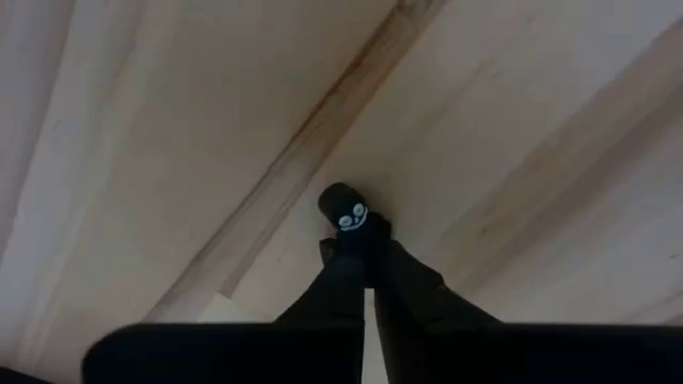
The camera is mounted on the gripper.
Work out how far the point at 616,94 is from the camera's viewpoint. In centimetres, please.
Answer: 8.1 cm
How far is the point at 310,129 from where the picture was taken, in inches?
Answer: 3.4 in
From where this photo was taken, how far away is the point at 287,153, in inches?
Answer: 3.6 in
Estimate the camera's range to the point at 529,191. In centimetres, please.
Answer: 9.5 cm
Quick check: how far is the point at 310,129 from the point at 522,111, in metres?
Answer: 0.052 m
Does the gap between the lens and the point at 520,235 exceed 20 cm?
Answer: Nope
